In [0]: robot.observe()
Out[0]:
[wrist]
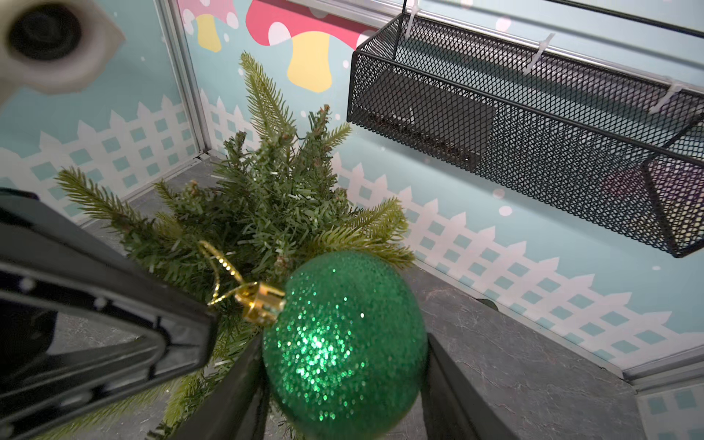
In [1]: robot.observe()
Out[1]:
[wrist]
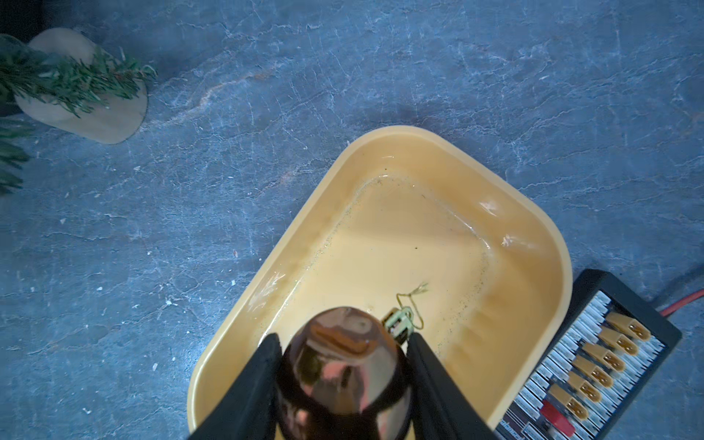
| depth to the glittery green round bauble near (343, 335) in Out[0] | 7.1 cm |
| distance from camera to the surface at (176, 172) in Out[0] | 69.2 cm |
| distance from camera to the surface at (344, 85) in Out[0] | 48.3 cm |
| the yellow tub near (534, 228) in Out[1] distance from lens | 16.5 cm |
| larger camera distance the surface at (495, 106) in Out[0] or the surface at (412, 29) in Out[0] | the surface at (412, 29) in Out[0] |
